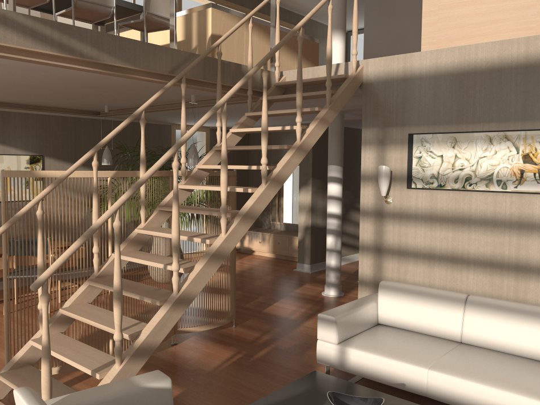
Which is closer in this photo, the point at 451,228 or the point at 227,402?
the point at 227,402

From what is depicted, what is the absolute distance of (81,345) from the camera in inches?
132

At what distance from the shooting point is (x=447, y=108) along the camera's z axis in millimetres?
4258

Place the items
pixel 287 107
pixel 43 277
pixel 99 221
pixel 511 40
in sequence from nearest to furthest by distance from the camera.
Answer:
pixel 43 277 < pixel 99 221 < pixel 511 40 < pixel 287 107

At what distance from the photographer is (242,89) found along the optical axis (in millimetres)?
5129

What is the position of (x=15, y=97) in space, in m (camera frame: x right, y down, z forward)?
(-3.08, -1.26, 6.13)

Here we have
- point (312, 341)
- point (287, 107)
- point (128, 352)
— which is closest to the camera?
point (128, 352)

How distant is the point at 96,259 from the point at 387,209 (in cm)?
256

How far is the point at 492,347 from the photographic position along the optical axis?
3.62 metres

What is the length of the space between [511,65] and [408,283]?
2.00 metres

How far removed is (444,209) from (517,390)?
1681 mm

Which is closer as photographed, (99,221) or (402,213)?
(99,221)

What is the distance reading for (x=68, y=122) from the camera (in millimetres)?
7331

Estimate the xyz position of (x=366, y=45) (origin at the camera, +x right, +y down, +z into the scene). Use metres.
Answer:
(1.68, -2.73, 8.77)

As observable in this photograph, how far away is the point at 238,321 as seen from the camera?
5511 millimetres

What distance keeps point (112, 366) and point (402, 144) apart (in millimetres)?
3010

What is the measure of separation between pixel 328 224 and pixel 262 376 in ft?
9.48

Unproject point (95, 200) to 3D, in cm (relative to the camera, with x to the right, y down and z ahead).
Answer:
(-130, -2, 376)

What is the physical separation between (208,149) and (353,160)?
267 centimetres

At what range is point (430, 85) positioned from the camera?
4344 mm

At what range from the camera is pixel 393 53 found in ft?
27.7

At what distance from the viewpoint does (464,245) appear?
13.9 feet

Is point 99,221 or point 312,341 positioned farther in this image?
point 312,341
